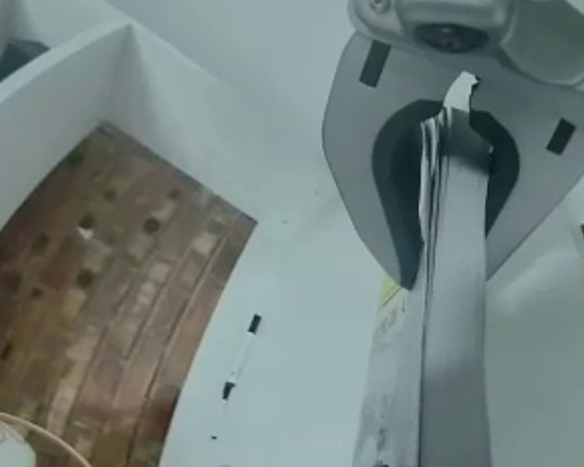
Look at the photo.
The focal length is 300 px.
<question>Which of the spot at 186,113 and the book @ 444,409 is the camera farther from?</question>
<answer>the spot at 186,113</answer>
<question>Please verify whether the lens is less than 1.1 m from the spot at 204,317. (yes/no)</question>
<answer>yes</answer>
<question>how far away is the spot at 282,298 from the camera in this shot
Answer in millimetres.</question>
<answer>546 mm, roughly.</answer>
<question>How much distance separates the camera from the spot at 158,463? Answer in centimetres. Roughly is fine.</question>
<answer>It's about 47 cm away.</answer>
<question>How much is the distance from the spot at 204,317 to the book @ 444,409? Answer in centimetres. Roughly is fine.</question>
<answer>I get 65 cm.</answer>
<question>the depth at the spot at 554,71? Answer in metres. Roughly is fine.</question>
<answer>Looks like 0.06 m.</answer>
